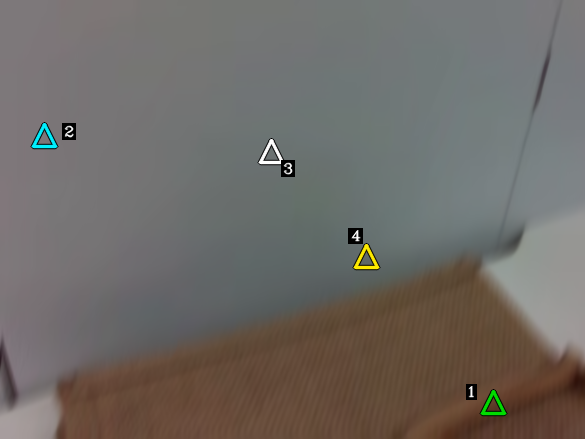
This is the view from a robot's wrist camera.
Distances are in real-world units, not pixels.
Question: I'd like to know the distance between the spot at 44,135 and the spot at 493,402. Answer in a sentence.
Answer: The spot at 493,402 lies at a distance from the spot at 44,135 of about 28.7 cm.

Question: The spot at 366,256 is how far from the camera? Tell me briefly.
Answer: The spot at 366,256 is at a depth of 42.5 cm.

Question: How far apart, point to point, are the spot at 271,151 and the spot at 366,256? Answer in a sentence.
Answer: The distance from the spot at 271,151 to the spot at 366,256 is 13.2 cm.

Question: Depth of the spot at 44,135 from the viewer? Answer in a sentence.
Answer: Measured from the camera, the spot at 44,135 is 26.9 cm away.

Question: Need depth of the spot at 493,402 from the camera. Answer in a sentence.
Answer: As far as I can tell, the spot at 493,402 is 33.1 cm from the camera.

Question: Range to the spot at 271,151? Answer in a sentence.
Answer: The range from the camera to the spot at 271,151 is 33.6 cm.

